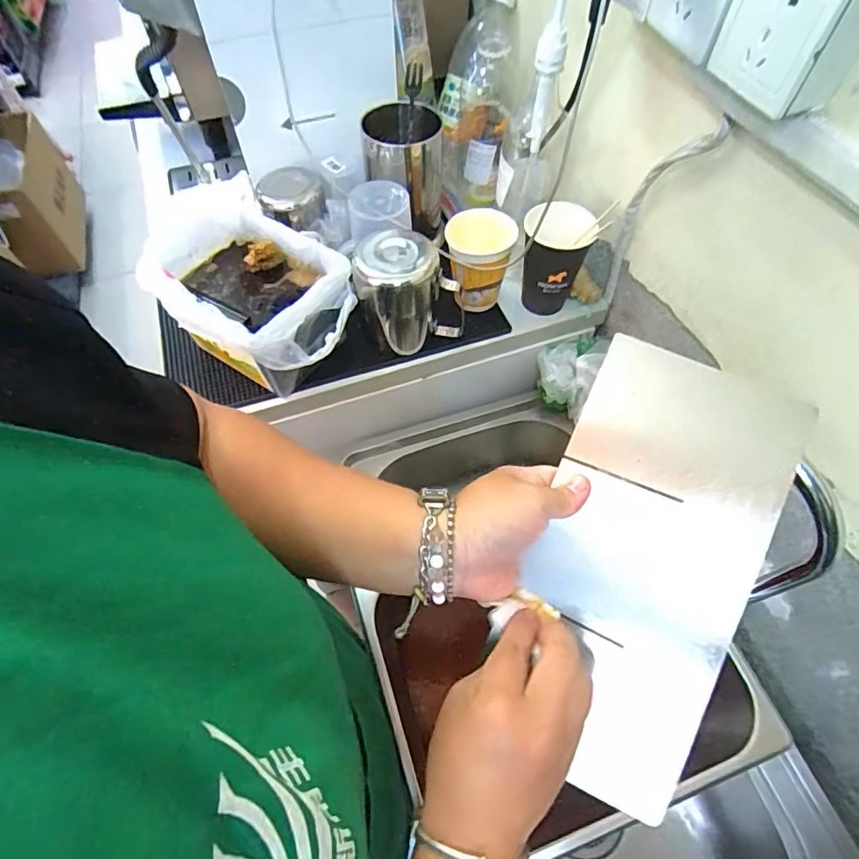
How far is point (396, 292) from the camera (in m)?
0.590
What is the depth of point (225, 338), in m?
0.547
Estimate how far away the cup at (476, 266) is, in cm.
65.1
